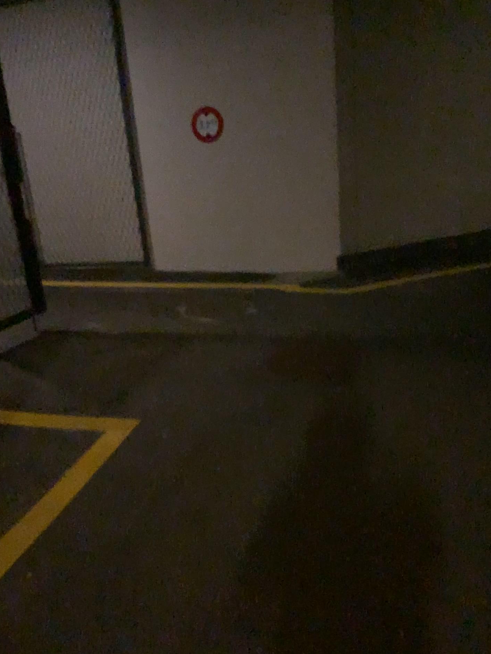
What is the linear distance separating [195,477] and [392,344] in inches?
85.6

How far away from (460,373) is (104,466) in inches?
91.0

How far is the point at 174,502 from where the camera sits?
8.29 feet

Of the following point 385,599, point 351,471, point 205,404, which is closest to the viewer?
point 385,599

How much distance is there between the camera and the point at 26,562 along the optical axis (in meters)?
2.23

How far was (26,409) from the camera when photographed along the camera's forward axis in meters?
3.57

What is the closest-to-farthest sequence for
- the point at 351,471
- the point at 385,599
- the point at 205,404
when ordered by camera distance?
the point at 385,599 < the point at 351,471 < the point at 205,404

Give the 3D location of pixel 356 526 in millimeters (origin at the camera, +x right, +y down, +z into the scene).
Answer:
(451, 812, 2282)

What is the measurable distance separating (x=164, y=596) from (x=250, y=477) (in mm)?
791

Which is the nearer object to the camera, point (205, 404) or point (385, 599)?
point (385, 599)

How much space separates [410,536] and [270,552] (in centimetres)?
55

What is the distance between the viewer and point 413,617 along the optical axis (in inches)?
71.7

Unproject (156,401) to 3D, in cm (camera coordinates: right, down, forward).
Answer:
(-57, 48, 356)

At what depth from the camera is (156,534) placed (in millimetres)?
2326

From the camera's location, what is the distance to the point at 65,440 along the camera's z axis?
316 cm

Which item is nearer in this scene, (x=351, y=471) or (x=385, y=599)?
(x=385, y=599)

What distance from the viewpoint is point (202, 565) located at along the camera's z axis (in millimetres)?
2128

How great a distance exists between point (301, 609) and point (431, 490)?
0.90 metres

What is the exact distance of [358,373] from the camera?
3811 mm

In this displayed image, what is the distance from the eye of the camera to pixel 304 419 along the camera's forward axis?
321 centimetres

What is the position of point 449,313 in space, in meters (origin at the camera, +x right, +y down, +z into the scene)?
(1.79, -0.12, 4.89)

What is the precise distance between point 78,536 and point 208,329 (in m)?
2.78
